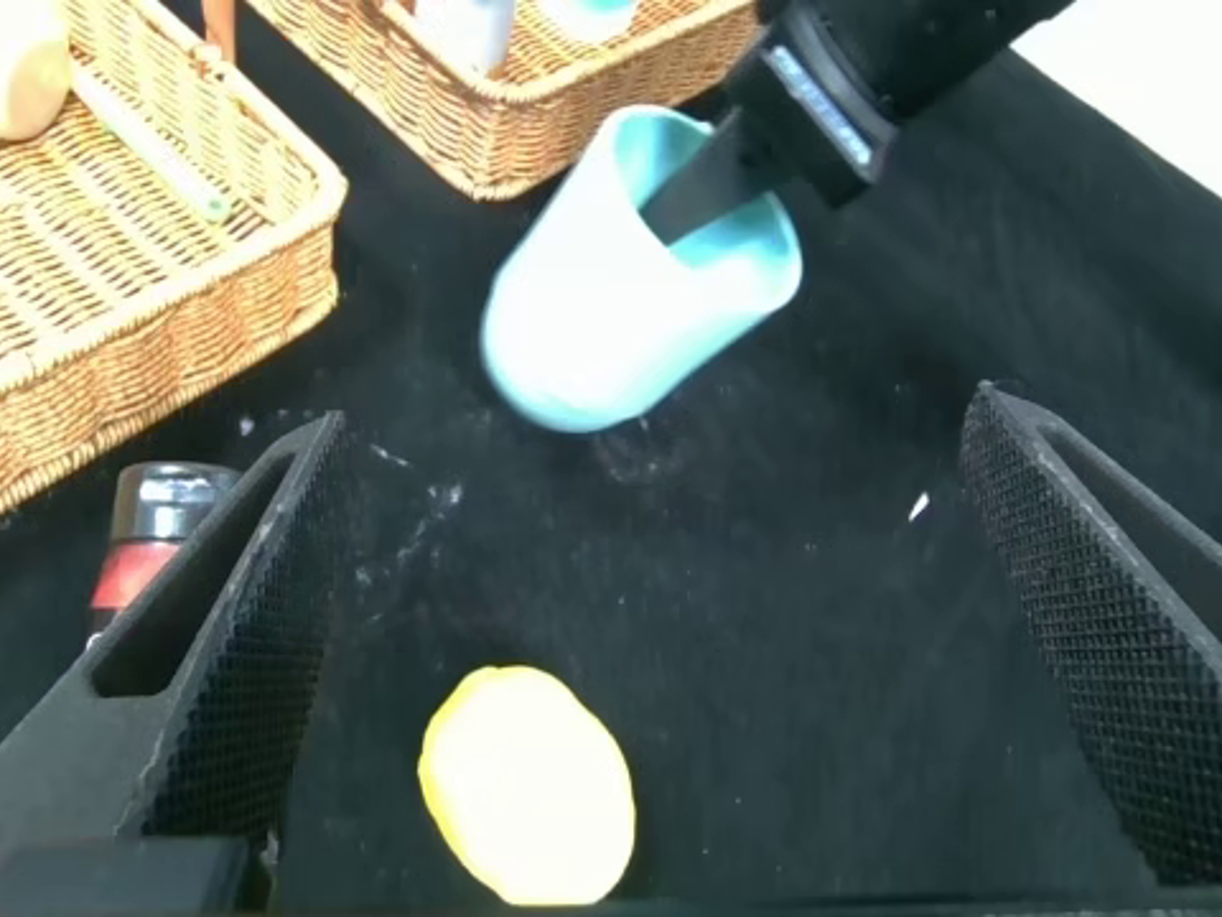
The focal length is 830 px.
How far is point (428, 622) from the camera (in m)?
0.320
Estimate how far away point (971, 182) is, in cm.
57.9
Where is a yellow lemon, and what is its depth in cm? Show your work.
Pixel: (520, 773)
Edge pixels: (460, 860), (599, 722)
Size in pixels = sqrt((599 - 460)^2 + (860 - 722)^2) = 196 px
Actual size: about 5.8 cm
Distance from the camera = focal length * actual size / size in pixels = 830 * 5.8 / 196 = 24.6 cm
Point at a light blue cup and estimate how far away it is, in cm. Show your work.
Pixel: (612, 314)
Edge pixels: (552, 202), (701, 363)
Size in pixels = sqrt((701 - 552)^2 + (363 - 202)^2) = 219 px
Actual size: about 6.9 cm
Distance from the camera = focal length * actual size / size in pixels = 830 * 6.9 / 219 = 26.2 cm
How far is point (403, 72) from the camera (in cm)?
42.3
